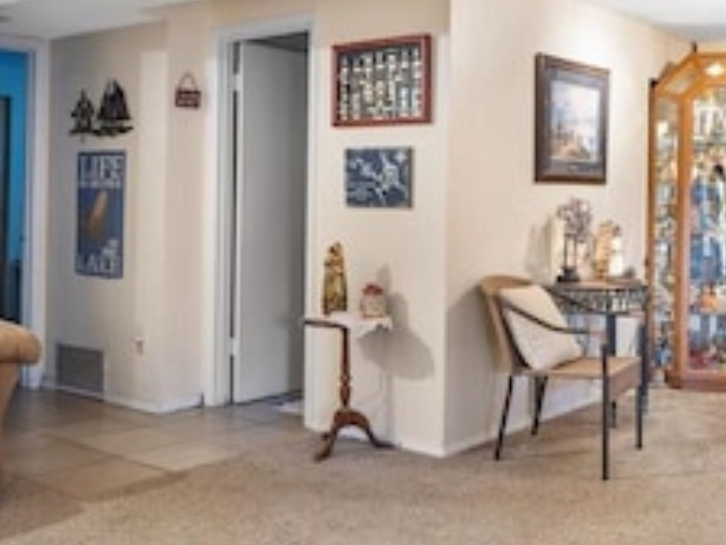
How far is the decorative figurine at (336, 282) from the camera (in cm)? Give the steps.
Opposite edges: (335, 241), (334, 314)
True size ~ 35.3 cm
Size in the image = sqrt((335 - 334)**2 + (314 - 241)**2) = 73 px
Focal length ~ 940 px
Distance = focal length * true size / size in the image = 940 * 35.3 / 73 = 454.5 cm
